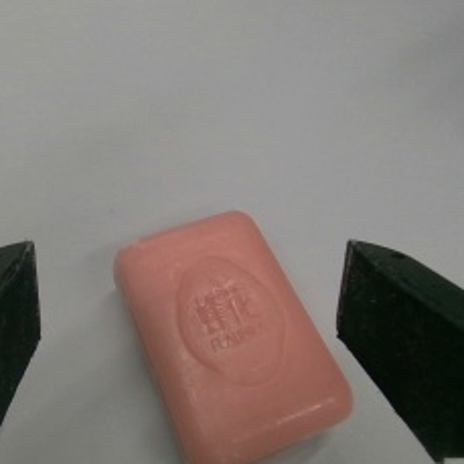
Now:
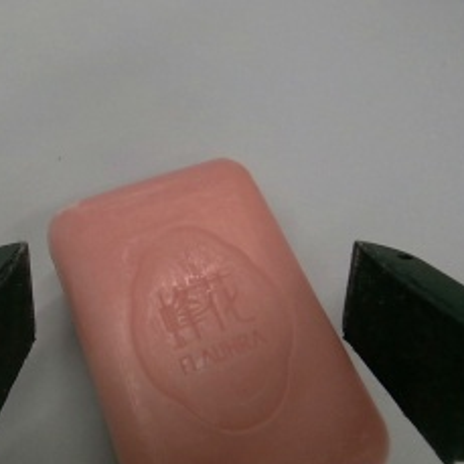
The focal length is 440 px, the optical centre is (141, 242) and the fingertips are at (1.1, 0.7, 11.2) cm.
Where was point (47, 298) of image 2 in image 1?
[110, 310]
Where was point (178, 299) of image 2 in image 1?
[208, 303]
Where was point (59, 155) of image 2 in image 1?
[110, 208]
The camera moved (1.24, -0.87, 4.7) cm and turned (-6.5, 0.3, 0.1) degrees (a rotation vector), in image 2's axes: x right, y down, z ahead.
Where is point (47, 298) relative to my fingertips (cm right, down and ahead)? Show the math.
Match in image 1: (110, 310)
Lens distortion: small
Without the rotation = (110, 310) rotated by (6.5, -0.3, -0.1) degrees = (108, 260)
Disparity in x = 108 − 47 = 61 px
Pixels from centre = 108 − 141 = -33 px
Depth = (focal length × move right − pixels from centre × move ahead) / disparity = (440 × 1.24 − (-33) × 4.7) / 61 = (545.6 − (-155.1)) / 61 = 700.7 / 61 = 11.5 cm
Right of the camera = (x − centre x) × depth / focal length = (47 − 141) × 11.5 / 440 = -2.5 cm
Down from the camera = (y − centre y) × depth / focal length = (298 − 242) × 11.5 / 440 = 1.5 cm
Offset = (right, down, depth) − fingertips = (-2.5, 1.5, 11.5) − (1.1, 0.7, 11.2) = (-3.6, 0.8, 0.3) cm
Between the fingers? maybe
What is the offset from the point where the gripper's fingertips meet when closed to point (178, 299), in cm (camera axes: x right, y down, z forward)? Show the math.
Match in image 1: (208, 303)
Lens distortion: small
Without the rotation = (208, 303) rotated by (6.5, -0.3, -0.1) degrees = (205, 253)
Disparity in y = 253 − 299 = -46 px
Pixels from centre = 253 − 242 = 11 px
Depth = (focal length × move down − pixels from centre × move ahead) / disparity = (440 × (-0.87) − 11 × 4.7) / (-46) = (-382.8 − 51.7) / (-46) = -434.5 / (-46) = 9.4 cm
Right of the camera = (x − centre x) × depth / focal length = (178 − 141) × 9.4 / 440 = 0.8 cm
Down from the camera = (y − centre y) × depth / focal length = (299 − 242) × 9.4 / 440 = 1.2 cm
Offset = (right, down, depth) − fingertips = (0.8, 1.2, 9.4) − (1.1, 0.7, 11.2) = (-0.3, 0.5, -1.8) cm
Between the fingers? yes
